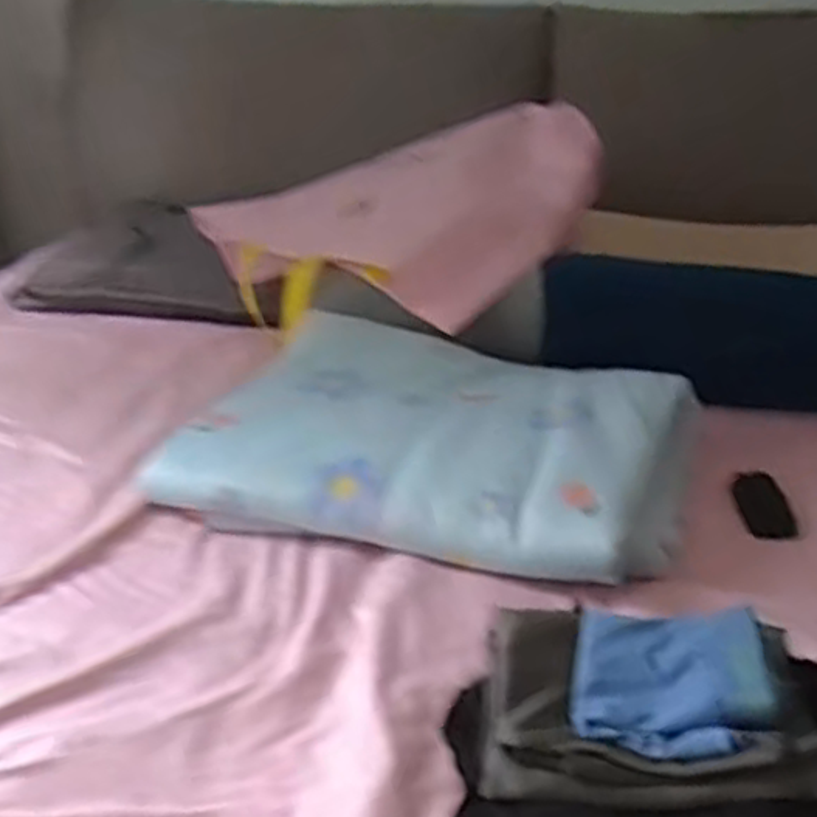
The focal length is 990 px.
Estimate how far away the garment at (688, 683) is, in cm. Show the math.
Edge pixels: (570, 683), (780, 683)
Real span: about 15.3 cm
Span in the image = 780 - 570 = 210 px
Depth = focal length * real span / span in the image = 990 * 15.3 / 210 = 72.1 cm
